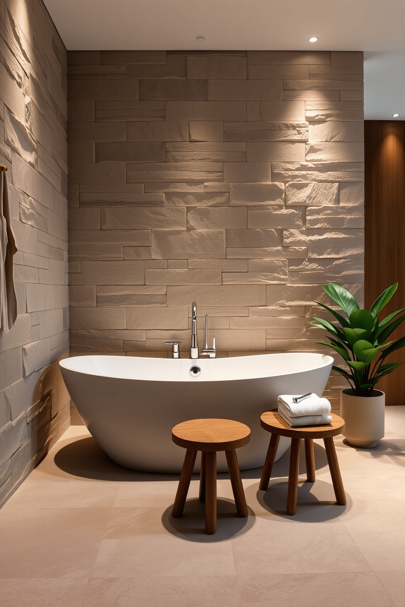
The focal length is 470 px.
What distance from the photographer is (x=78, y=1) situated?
114 inches

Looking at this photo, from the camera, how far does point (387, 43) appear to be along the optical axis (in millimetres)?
3385

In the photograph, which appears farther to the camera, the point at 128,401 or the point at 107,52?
the point at 107,52

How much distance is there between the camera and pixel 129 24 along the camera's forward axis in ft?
10.3

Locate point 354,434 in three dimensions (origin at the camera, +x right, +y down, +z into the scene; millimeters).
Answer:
(1015, 871, 3105)

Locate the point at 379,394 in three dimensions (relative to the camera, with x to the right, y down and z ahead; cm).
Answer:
(123, 63, 324)

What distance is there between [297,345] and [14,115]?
2424mm

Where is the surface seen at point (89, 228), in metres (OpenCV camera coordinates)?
(-0.86, -0.57, 3.52)

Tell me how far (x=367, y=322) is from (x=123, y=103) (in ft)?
7.79

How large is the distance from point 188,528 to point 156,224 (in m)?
2.16

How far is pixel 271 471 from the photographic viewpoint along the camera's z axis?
7.98ft

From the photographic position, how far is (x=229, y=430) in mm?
2211

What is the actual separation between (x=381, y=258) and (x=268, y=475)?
2607 mm

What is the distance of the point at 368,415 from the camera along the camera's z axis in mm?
3094

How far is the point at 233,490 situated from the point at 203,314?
159cm

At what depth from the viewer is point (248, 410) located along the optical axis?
2531 mm

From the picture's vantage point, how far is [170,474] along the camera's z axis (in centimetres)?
268

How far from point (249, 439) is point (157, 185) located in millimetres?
2099

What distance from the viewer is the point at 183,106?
349 centimetres

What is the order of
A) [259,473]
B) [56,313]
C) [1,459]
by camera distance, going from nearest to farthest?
[1,459] < [259,473] < [56,313]

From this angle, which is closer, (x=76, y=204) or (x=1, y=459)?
(x=1, y=459)

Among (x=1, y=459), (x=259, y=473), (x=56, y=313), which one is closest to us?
(x=1, y=459)

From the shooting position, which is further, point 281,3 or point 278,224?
point 278,224
